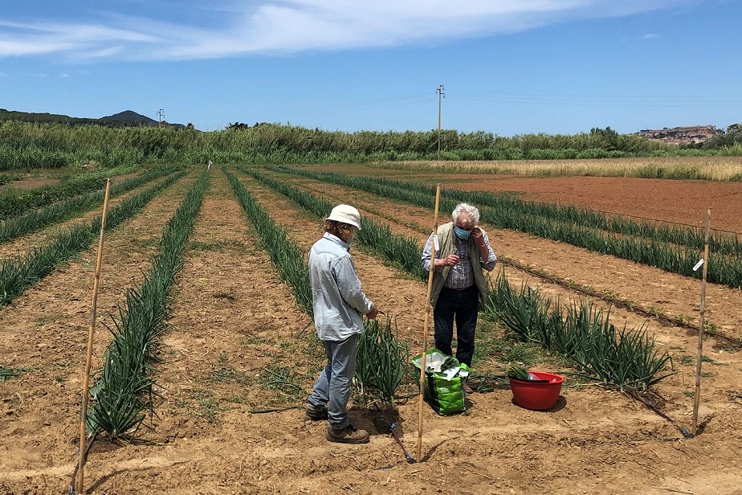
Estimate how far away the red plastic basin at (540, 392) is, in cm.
416.4
